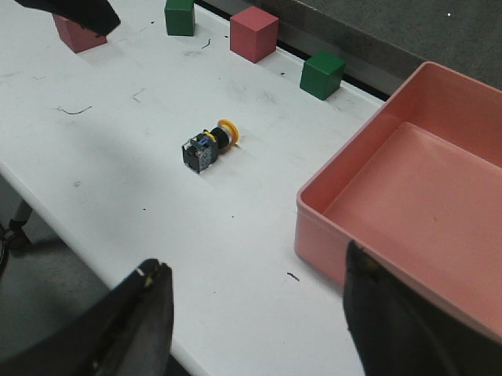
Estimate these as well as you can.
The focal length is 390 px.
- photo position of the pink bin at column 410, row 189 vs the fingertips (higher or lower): higher
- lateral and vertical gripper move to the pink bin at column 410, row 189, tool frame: 8.1 inches to the right / 4.7 inches down
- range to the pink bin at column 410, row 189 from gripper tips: 17.3 inches
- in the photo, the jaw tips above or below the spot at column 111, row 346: above
